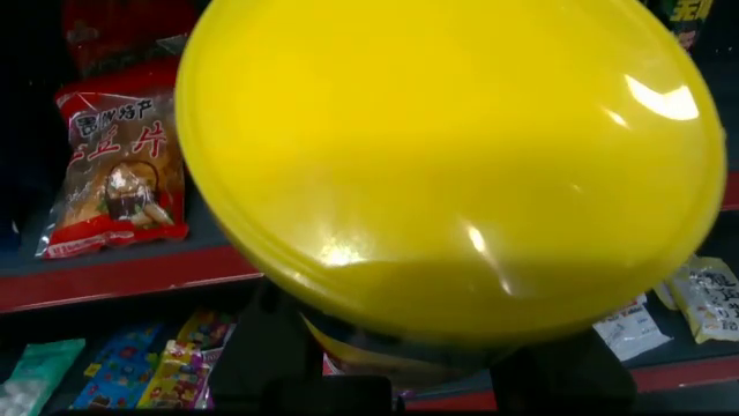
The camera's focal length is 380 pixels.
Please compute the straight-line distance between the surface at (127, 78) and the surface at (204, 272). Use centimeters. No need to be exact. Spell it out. Thirty-one centimetres.
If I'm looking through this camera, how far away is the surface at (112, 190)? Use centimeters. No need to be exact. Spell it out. Forty-five centimetres.
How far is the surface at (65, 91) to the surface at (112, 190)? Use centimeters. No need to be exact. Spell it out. Nineteen centimetres.
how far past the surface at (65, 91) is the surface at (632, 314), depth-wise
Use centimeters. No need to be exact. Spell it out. Eighteen centimetres.
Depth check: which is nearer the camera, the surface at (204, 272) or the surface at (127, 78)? The surface at (204, 272).
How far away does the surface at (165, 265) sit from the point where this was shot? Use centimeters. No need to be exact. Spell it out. Forty-two centimetres.
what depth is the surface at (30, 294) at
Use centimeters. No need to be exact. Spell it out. Forty-four centimetres.
